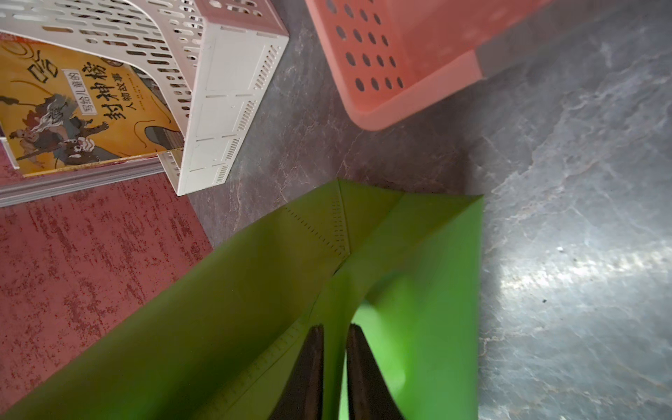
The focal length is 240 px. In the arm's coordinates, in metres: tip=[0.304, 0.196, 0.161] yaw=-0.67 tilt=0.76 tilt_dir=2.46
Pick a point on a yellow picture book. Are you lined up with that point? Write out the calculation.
Yellow picture book: at (79, 109)
Spot straight below the gripper: (459, 209)
Offset right in the picture: about -0.369 m
Offset up in the picture: about 0.061 m
Picture right, in the arm's axes = (cos(yaw), sin(yaw)) = (cos(-0.67), sin(-0.67)) = (0.784, -0.621)
Picture up, in the arm's axes = (-sin(yaw), cos(yaw)) = (0.621, 0.784)
Move = offset right * picture right + offset up * picture up = -0.369 * (0.784, -0.621) + 0.061 * (0.621, 0.784) = (-0.251, 0.277) m
Target = tip + move = (0.304, 0.196) + (-0.251, 0.277) = (0.053, 0.473) m
Distance to move = sqrt((-0.251)^2 + 0.277^2) = 0.374 m
Lined up (within 0.02 m)? 0.374 >= 0.02, so no
